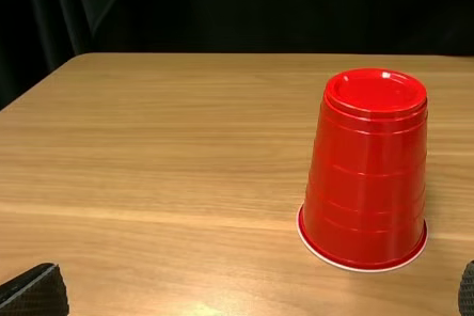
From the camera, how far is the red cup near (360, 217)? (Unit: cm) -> The distance between the camera and the red cup near (360, 217) comes out to 25.7cm.
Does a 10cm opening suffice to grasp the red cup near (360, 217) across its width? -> yep
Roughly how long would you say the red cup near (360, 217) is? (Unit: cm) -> The longest visible dimension of the red cup near (360, 217) is 13.3cm.
